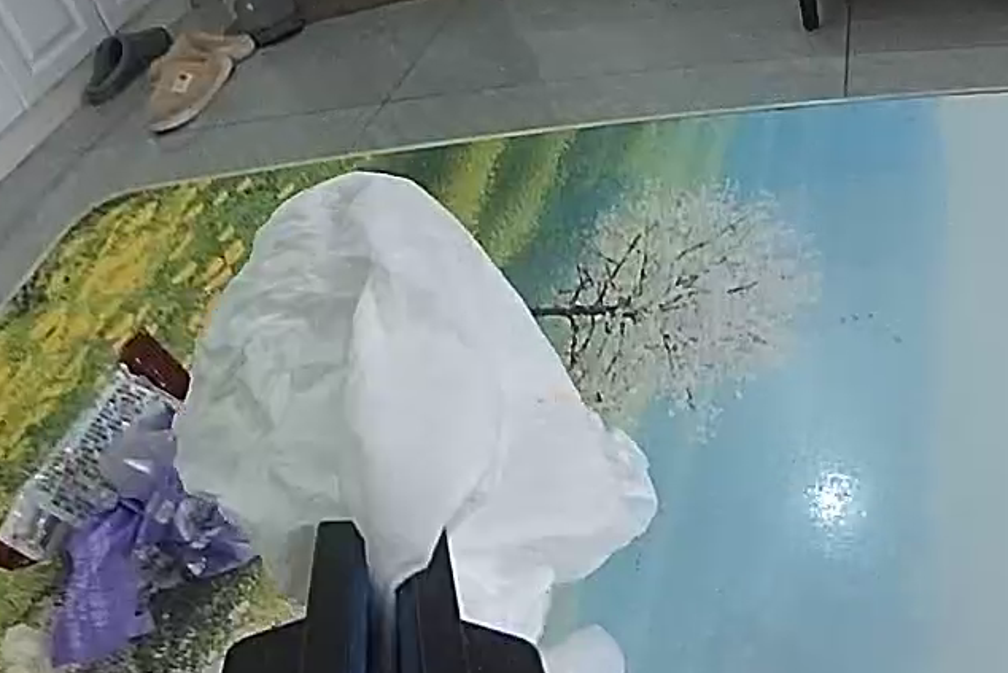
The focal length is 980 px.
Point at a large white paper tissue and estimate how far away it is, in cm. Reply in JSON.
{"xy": [407, 373], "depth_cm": 13.6}
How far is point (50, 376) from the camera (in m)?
0.48
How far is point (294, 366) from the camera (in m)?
0.14
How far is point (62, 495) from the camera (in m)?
0.35
